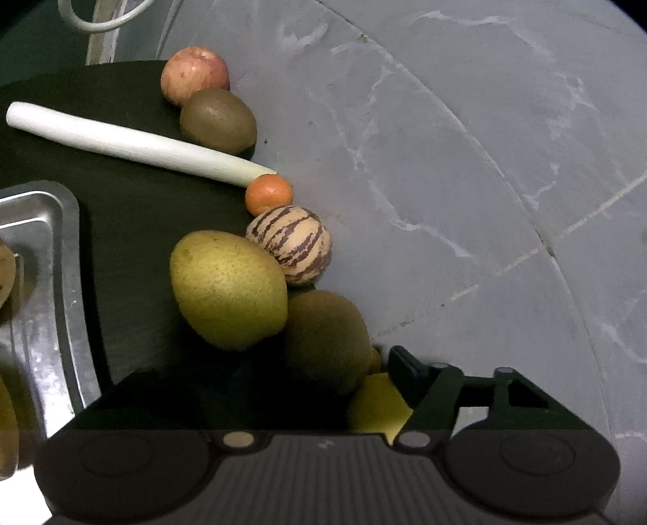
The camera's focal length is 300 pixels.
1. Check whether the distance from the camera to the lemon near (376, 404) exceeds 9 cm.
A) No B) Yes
B
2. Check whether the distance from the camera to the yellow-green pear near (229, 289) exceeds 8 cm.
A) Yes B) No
A
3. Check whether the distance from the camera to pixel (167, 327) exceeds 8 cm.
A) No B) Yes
B
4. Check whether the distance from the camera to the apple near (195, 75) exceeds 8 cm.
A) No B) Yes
B
